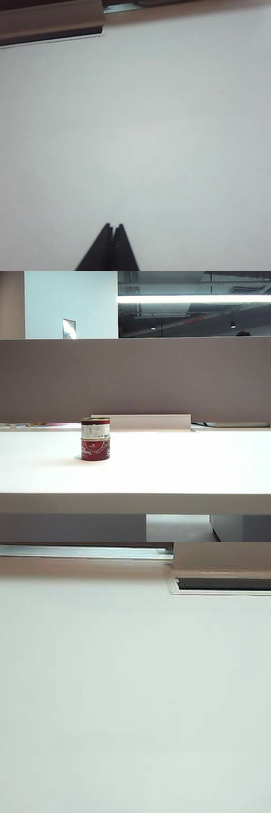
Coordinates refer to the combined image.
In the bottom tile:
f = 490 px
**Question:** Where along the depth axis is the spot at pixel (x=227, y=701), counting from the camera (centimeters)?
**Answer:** 45.0 centimeters or so.

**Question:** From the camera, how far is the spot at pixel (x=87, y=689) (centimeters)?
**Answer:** The spot at pixel (x=87, y=689) sits about 46.3 centimeters away.

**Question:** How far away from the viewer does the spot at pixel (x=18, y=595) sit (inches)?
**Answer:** 26.3 inches.

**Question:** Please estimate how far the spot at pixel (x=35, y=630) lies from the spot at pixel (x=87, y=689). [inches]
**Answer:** Straight line: 5.8 inches.

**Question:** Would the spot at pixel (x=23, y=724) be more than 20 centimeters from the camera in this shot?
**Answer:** yes

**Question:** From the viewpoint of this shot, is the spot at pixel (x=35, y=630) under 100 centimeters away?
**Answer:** yes

